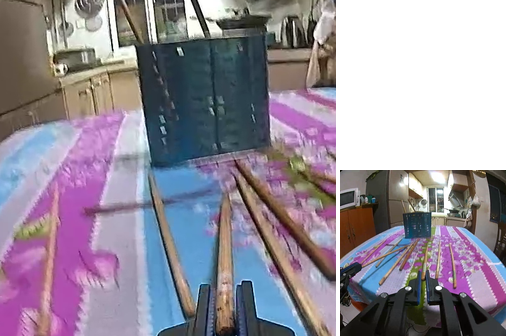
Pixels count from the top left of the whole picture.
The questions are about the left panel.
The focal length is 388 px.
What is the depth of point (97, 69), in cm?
283.8
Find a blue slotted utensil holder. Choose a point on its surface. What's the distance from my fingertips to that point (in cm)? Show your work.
Where the fingertips would meet: at (222, 293), depth: about 13.1 cm
Blue slotted utensil holder: at (205, 100), depth: about 41.1 cm
Forward = object depth - fingertip depth = 41.1 - 13.1 = 28.0 cm
Right of the fingertips: about -1.9 cm
Down from the fingertips: about -13.4 cm
Total distance = sqrt(forward^2 + right^2 + down^2) = sqrt(28.0^2 + (-1.9)^2 + (-13.4)^2) = 31.1 cm
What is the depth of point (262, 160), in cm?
42.8
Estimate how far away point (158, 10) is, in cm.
352.0
